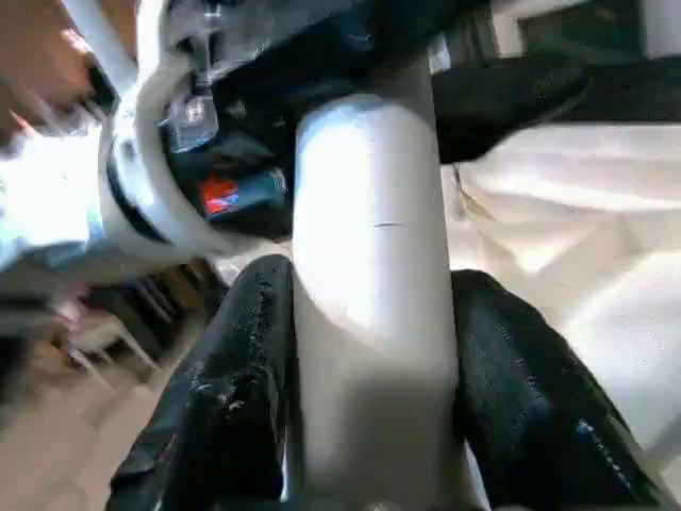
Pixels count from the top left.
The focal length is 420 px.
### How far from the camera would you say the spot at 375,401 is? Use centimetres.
about 7.8 cm

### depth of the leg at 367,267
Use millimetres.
about 85 mm

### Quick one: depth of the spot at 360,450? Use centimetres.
about 7.7 cm

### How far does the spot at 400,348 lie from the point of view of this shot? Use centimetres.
about 7.9 cm

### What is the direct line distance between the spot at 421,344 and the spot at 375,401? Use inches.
about 0.5 in

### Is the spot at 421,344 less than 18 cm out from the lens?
yes

